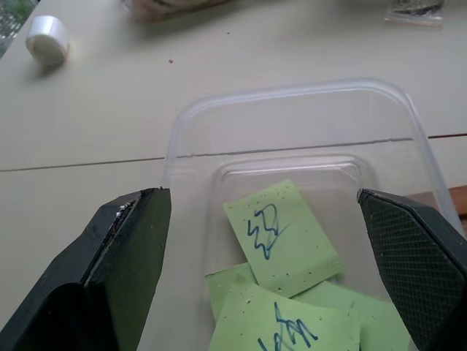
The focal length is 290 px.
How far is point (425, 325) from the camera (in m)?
0.065
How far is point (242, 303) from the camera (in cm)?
15.8
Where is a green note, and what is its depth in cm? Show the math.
Pixel: (282, 238)
Edge pixels: (261, 191), (307, 288)
Span in the image = √((307 - 261)² + (288 - 191)²) = 107 px
Real span ≈ 6.8 cm
Depth = focal length · real span / span in the image = 290 · 6.8 / 107 = 18.4 cm
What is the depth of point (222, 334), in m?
0.150
